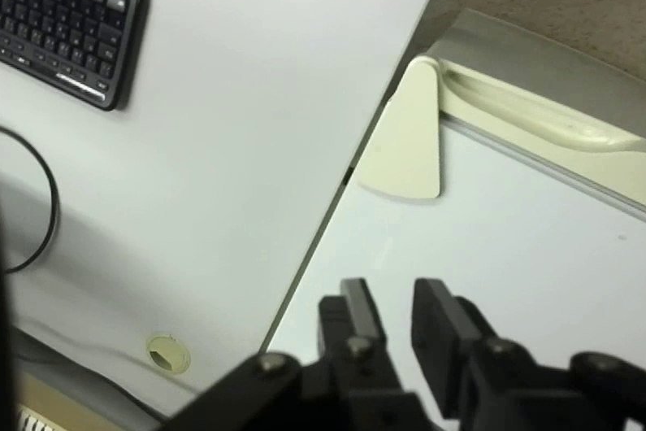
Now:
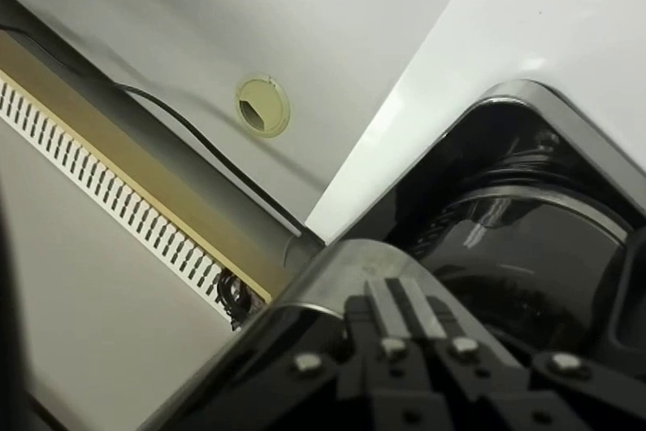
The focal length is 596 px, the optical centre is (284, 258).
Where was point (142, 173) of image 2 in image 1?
[83, 426]
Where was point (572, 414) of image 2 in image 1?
on the gripper
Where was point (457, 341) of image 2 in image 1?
on the gripper
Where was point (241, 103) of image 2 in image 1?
[152, 353]
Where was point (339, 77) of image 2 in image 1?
[224, 332]
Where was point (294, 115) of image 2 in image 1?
[193, 358]
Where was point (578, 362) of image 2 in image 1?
on the gripper
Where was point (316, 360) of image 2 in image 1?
on the gripper
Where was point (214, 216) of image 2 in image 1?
out of view
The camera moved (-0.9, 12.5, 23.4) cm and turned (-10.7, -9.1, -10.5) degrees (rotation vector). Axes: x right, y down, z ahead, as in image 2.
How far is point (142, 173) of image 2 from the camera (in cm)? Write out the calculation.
In image 1: (83, 426)
Lens distortion: small
With the camera's turn undone = (83, 426) rotated by (10.7, 9.1, 10.5) degrees = (172, 279)
Shift in y = 279 - 173 = 106 px
Pixels from centre = 279 - 258 = 21 px
Depth = (focal length * move down - pixels from centre * move ahead) / shift = (596 * 12.5 - 21 * 23.4) / 106 = (7450 - 491.4) / 106 = 6958.6 / 106 = 65.6 cm
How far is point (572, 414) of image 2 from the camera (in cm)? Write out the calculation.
In image 1: it moves with the camera, so can't triangulate
Depth ≈ 9.9 cm
